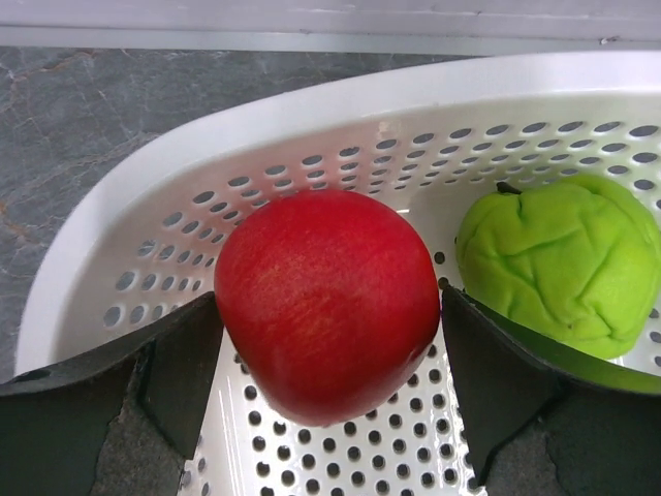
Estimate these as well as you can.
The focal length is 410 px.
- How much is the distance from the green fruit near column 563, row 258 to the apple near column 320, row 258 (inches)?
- Around 3.0 in.
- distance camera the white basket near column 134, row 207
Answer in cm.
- Close to 10.4 cm.
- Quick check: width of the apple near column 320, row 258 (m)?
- It's about 0.066 m across.
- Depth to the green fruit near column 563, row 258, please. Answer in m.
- Approximately 0.124 m.
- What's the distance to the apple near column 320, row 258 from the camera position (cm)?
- I'd say 11.4 cm.
